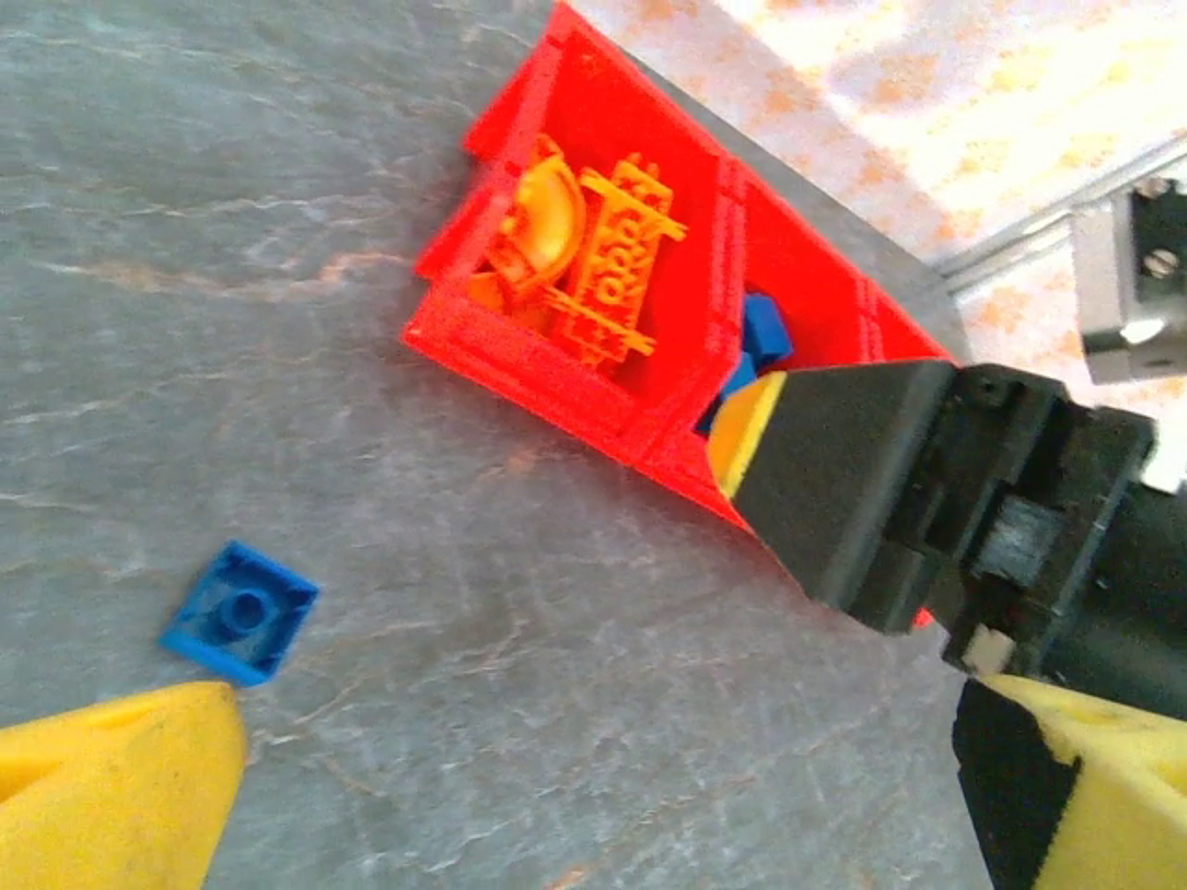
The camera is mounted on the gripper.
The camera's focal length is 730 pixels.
Query: If the photo were cut along a vertical line running between the blue lego at 245,610 and the small blue brick at 765,332, which piece would hold the blue lego at 245,610, the right or left one?
Result: left
Query: With image x growing to the right, if the target is the blue lego at 245,610 and the gripper is at the small blue brick at 765,332, is the error (target x minus gripper x) negative or positive?
Result: negative
Query: Cutting a taut straight cable from the camera to each object, which object, the blue lego at 245,610 or the small blue brick at 765,332, gets the shorter cable?
Result: the blue lego
